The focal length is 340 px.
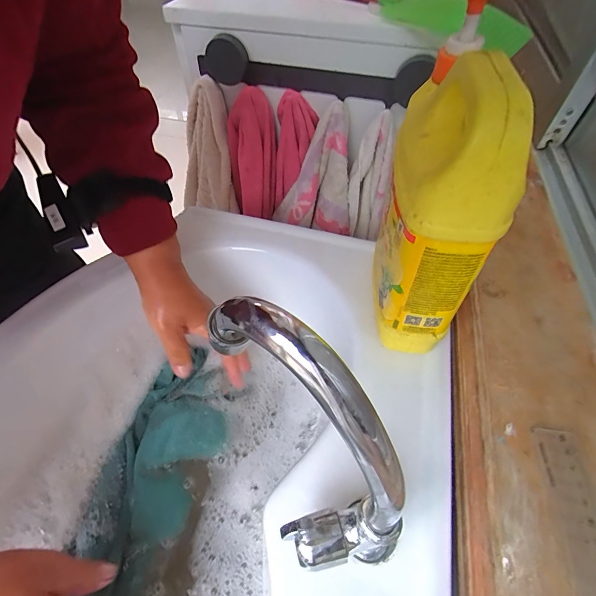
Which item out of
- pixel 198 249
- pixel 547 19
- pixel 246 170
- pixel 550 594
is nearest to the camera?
pixel 550 594

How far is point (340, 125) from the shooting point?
441 millimetres

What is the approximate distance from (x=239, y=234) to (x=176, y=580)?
0.37 metres

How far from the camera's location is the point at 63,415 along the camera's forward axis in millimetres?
361

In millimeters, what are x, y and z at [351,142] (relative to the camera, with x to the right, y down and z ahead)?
(75, -217, 470)

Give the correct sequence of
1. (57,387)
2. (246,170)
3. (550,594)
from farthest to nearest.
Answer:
(246,170) > (57,387) > (550,594)

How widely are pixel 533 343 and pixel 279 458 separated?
0.903ft

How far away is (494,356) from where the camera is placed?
10.83 inches

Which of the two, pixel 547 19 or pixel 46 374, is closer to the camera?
pixel 46 374

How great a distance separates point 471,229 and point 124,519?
15.64 inches

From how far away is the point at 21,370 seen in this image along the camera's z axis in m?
0.35

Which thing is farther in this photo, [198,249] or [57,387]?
[198,249]

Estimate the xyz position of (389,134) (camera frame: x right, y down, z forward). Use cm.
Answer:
(11.9, -21.4, 44.2)

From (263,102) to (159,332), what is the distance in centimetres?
33.8

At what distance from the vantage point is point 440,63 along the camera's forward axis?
23.4cm

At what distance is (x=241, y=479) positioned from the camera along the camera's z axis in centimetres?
36.1

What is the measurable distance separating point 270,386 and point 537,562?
0.954ft

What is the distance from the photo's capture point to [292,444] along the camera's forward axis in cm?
38.2

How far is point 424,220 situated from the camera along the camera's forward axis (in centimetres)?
20.1

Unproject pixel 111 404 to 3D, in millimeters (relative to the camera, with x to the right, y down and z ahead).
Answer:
(-212, 121, 383)

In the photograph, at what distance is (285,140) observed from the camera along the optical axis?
48.5cm

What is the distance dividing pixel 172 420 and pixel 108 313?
0.15 m

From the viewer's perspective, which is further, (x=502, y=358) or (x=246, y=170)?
(x=246, y=170)
